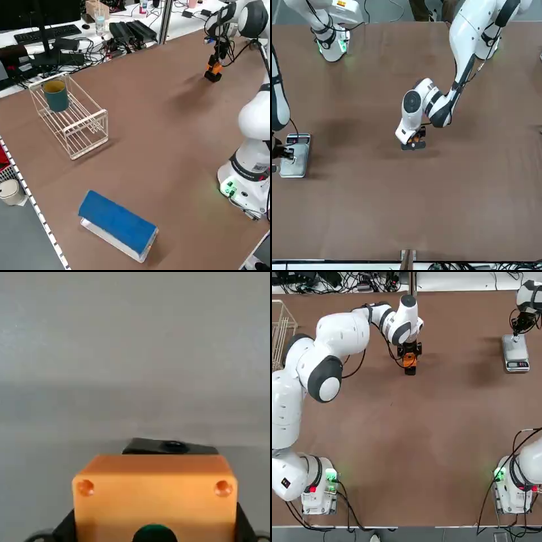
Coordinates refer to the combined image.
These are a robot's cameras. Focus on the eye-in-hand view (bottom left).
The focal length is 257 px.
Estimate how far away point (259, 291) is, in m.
0.182
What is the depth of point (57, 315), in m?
0.186
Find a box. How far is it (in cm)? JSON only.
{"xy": [155, 527], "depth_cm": 11.9}
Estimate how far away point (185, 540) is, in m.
0.119
